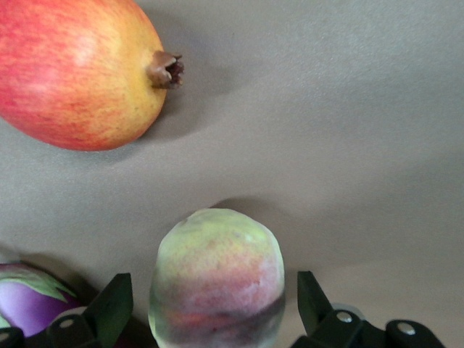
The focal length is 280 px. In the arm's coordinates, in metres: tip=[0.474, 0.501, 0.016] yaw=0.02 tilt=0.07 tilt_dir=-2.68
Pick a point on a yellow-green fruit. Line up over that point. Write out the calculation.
Yellow-green fruit: at (218, 278)
Where the gripper would land: (215, 277)
Offset right in the picture ≈ 0.007 m
Offset up in the picture ≈ 0.023 m
Picture right, in the arm's axes = (cos(yaw), sin(yaw)) = (cos(0.02), sin(0.02)) = (1.000, 0.020)
Picture up, in the arm's axes = (-sin(yaw), cos(yaw)) = (-0.020, 1.000)
Move = offset right × picture right + offset up × picture up = 0.007 × (1.000, 0.020) + 0.023 × (-0.020, 1.000) = (0.007, 0.023) m
Goal = tip + move = (0.474, 0.501) + (0.007, 0.023) = (0.481, 0.524) m
Length of the move = √(0.007² + 0.023²) = 0.024 m
Lined up to begin with (within 0.02 m)? 0.024 ≥ 0.02, so no
